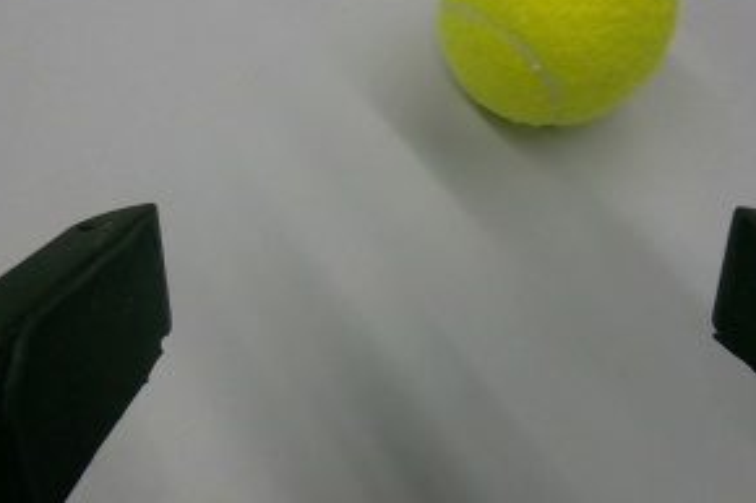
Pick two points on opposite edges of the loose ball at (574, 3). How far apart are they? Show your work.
Actual size ≈ 6.1 cm
Endpoints: (441, 3), (679, 3)
Size in the image = 679 − 441 = 238 px
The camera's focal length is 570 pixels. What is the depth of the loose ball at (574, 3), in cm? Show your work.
Distance = focal length × actual size / size in the image = 570 × 6.1 / 238 = 14.6 cm
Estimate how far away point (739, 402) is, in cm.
14.6
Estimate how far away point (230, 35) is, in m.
0.20
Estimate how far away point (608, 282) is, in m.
0.16
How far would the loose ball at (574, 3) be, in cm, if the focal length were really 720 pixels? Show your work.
Distance = focal length × actual size / size in the image = 720 × 6.1 / 238 = 18.5 cm
